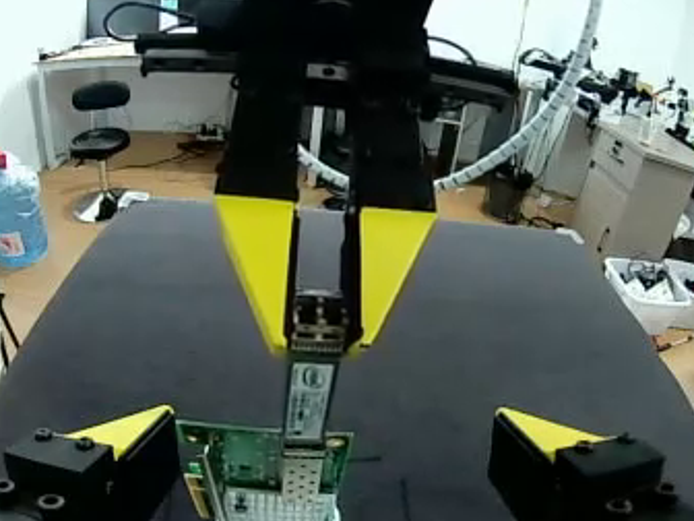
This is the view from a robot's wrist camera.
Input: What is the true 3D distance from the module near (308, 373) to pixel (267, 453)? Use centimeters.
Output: 5.3 centimeters
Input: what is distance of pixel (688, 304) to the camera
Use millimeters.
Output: 1516 millimeters
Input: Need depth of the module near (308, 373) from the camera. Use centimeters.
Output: 12.4 centimeters
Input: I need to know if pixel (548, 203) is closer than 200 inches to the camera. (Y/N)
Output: Y
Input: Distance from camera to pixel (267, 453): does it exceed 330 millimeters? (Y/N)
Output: N
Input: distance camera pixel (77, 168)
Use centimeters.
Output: 241.5 centimeters
